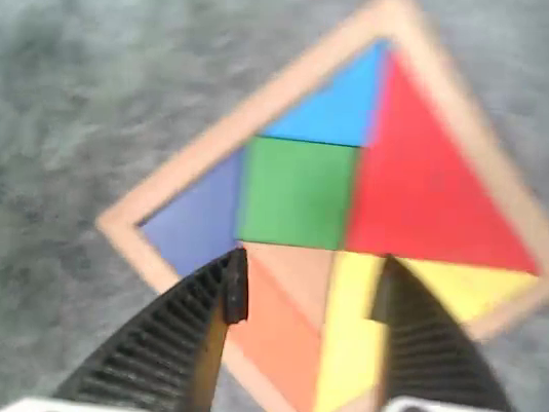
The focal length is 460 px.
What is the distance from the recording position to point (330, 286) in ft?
0.55

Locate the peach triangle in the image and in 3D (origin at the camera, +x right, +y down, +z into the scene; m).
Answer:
(297, 269), at (0.008, 0.023, 0.169)

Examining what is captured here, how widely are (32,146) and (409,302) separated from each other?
0.14 metres

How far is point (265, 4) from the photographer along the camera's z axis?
0.491ft

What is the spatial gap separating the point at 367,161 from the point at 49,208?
115 mm

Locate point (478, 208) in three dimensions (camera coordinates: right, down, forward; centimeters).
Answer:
(6.9, 0.1, 15.9)

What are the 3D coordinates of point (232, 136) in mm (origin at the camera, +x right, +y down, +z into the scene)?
(-14, -24, 158)

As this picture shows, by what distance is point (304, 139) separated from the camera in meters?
0.16

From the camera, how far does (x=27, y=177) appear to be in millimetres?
166

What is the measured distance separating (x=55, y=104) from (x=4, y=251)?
59mm

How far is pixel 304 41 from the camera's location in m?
0.15

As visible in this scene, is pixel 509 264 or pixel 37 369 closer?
pixel 509 264

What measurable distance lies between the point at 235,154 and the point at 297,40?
4.3 centimetres

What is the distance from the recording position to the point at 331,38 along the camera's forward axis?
5.89 inches

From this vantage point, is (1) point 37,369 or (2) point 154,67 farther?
(1) point 37,369

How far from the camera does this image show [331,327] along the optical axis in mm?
170

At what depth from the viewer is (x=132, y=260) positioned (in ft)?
0.55

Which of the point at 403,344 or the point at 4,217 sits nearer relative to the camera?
the point at 403,344
